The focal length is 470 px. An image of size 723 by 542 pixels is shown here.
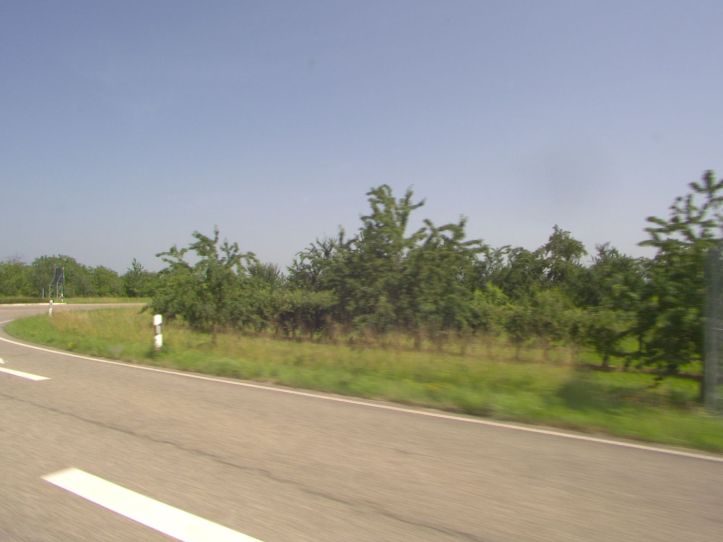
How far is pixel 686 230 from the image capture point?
1373 centimetres

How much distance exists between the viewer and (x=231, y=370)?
8.77 metres

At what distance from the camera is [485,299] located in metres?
27.2

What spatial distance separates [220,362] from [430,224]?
870 cm

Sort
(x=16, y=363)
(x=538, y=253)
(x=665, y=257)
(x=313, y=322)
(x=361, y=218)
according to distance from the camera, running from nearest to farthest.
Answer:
(x=16, y=363) < (x=665, y=257) < (x=361, y=218) < (x=313, y=322) < (x=538, y=253)

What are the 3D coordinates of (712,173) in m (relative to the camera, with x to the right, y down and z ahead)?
(9.73, -2.59, 13.36)

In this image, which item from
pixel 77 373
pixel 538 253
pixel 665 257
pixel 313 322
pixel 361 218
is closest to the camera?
pixel 77 373

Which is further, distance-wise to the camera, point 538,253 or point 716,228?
point 538,253

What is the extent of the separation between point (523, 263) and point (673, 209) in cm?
1908

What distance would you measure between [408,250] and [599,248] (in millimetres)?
20266

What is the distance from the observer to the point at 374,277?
16950mm

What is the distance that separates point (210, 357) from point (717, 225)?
566 inches

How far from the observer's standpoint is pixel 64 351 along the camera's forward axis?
39.8 ft

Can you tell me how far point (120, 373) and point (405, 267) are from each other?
450 inches

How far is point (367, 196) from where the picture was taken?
58.4 feet

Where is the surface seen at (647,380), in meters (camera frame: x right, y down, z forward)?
(11.30, 4.17, 18.89)

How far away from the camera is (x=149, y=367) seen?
9746 mm

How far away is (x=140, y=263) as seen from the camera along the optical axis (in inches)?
2638

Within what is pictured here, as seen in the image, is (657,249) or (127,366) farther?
(657,249)

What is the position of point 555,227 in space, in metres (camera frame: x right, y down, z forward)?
(17.82, -3.83, 43.94)

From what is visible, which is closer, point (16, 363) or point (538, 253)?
point (16, 363)

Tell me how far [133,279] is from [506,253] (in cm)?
5374

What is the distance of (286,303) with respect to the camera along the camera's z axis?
27.6 metres
